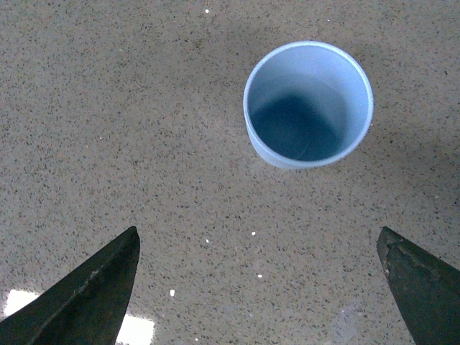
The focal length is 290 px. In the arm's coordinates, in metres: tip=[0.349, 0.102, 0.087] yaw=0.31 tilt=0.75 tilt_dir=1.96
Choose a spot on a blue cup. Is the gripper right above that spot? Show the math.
Blue cup: at (309, 100)
Going straight down, the gripper lands at: (249, 241)
Error right in the picture ~ 0.050 m
Error up in the picture ~ 0.116 m
Picture right, in the arm's axes = (cos(yaw), sin(yaw)) = (cos(0.31), sin(0.31)) = (0.952, 0.305)
Picture up, in the arm's axes = (-sin(yaw), cos(yaw)) = (-0.305, 0.952)
Move = error right * picture right + error up * picture up = 0.050 * (0.952, 0.305) + 0.116 * (-0.305, 0.952) = (0.012, 0.126) m
New position = tip + move = (0.349, 0.102) + (0.012, 0.126) = (0.361, 0.228) m
Distance to move = sqrt(0.012**2 + 0.126**2) = 0.127 m
Lined up (within 0.02 m)? 0.127 >= 0.02, so no
